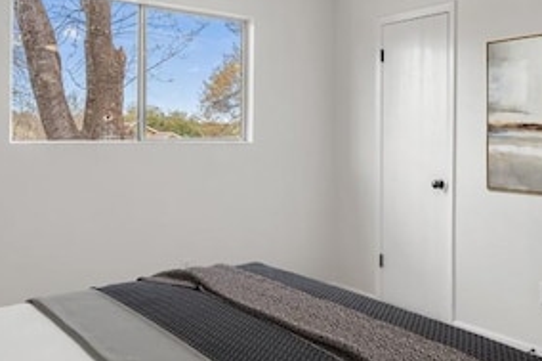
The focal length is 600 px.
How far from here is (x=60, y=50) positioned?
3946 mm

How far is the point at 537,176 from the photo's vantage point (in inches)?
132

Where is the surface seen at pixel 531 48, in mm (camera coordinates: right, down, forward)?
(1560, -787, 3334)

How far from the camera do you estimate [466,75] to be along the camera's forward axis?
3.76 metres

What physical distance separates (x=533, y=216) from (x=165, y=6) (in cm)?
279

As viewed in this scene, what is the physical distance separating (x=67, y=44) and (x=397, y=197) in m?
2.48

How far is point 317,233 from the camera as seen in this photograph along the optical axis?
16.3 feet

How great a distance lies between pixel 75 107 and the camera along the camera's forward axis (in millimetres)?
3998

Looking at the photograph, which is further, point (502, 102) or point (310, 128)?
point (310, 128)

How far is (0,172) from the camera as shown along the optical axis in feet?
12.0

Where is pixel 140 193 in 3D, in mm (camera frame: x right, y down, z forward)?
(-836, 74, 4119)

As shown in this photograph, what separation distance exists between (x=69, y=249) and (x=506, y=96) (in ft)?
9.32

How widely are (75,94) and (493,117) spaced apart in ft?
8.77

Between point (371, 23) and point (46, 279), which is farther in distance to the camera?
point (371, 23)

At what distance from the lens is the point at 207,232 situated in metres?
4.39

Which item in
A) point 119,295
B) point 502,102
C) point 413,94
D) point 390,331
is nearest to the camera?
point 390,331

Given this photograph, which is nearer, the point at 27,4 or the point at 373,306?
the point at 373,306

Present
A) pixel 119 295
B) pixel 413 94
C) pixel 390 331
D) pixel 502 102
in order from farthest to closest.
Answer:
1. pixel 413 94
2. pixel 502 102
3. pixel 119 295
4. pixel 390 331

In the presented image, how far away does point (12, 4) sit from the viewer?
3.63m

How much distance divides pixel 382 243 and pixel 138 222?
179cm

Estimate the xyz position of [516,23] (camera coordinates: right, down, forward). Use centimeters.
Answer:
(151, -96, 342)

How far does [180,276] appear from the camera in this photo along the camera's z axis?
295 cm

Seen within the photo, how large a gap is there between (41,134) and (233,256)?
5.09 feet
